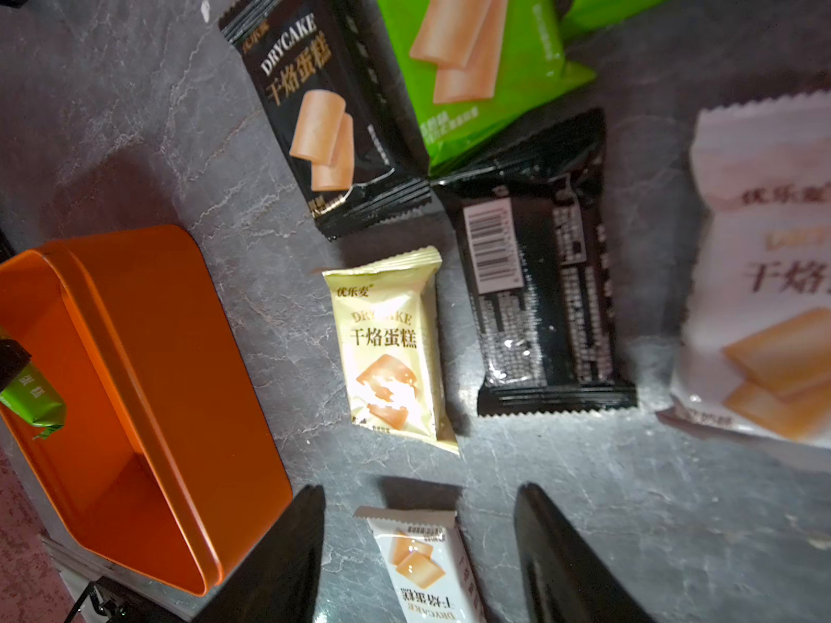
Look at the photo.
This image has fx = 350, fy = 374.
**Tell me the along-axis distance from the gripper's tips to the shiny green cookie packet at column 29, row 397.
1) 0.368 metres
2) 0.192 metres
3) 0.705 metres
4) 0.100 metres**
4) 0.100 metres

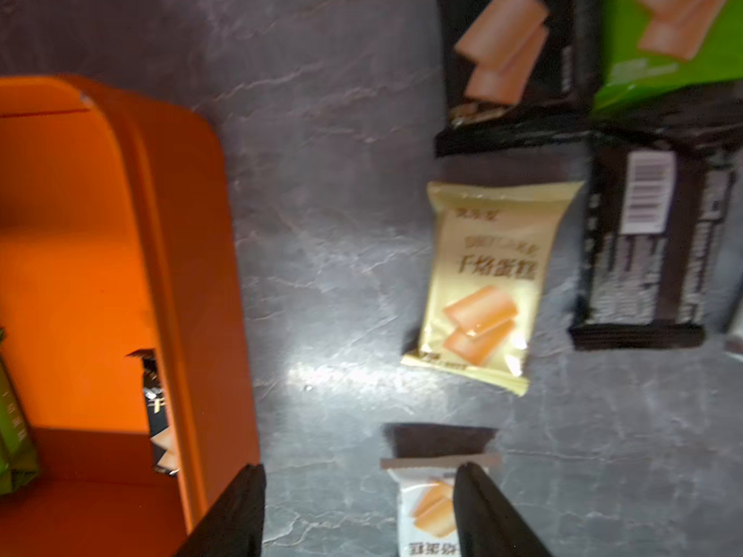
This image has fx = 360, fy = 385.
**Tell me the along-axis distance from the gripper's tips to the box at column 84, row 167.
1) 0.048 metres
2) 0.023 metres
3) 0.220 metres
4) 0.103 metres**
4) 0.103 metres

